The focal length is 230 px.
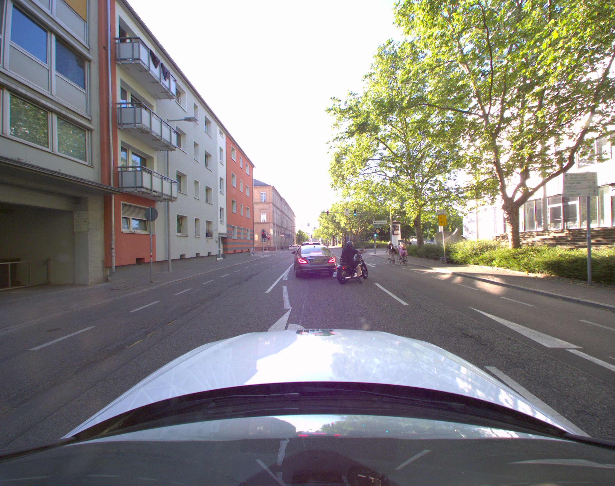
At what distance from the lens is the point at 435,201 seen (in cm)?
2190

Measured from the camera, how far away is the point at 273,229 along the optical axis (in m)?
50.0

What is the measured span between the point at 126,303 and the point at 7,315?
2199mm

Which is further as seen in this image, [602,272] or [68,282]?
[68,282]

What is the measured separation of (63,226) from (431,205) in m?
25.5

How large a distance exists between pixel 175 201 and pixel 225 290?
24.1 ft

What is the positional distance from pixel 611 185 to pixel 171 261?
102ft

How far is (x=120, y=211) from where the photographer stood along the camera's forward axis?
10.1 meters

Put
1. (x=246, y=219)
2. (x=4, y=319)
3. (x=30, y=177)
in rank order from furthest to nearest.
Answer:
1. (x=246, y=219)
2. (x=30, y=177)
3. (x=4, y=319)

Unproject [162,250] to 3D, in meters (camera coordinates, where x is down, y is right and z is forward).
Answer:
(0.50, -8.31, 12.84)

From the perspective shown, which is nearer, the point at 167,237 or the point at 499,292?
the point at 499,292

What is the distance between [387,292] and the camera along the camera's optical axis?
698cm

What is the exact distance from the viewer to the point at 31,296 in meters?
7.08

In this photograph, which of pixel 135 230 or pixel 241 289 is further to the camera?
pixel 135 230

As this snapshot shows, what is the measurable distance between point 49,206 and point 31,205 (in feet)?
1.78

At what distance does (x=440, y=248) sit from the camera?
15813 millimetres

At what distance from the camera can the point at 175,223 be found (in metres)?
14.1

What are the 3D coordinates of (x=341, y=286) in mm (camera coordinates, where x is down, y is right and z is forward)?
(1527, 1028, 7875)

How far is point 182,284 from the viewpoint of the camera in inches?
375

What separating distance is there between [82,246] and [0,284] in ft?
9.37

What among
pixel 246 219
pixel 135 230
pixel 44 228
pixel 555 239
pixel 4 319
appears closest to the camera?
pixel 4 319

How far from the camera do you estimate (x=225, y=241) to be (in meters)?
22.4

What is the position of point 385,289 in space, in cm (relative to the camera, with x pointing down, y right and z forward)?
(153, 241, 752)
